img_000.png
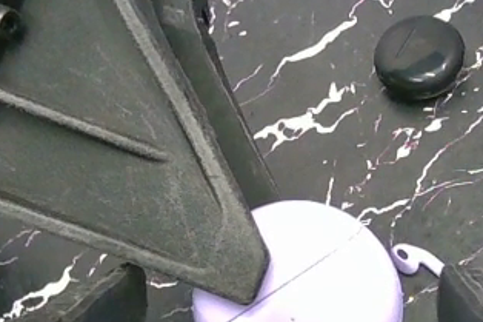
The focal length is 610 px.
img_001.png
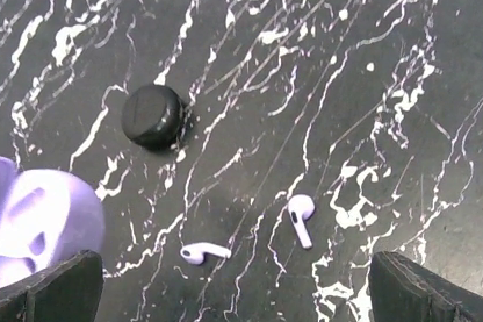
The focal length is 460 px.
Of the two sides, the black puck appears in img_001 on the left.
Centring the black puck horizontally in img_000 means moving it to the left.
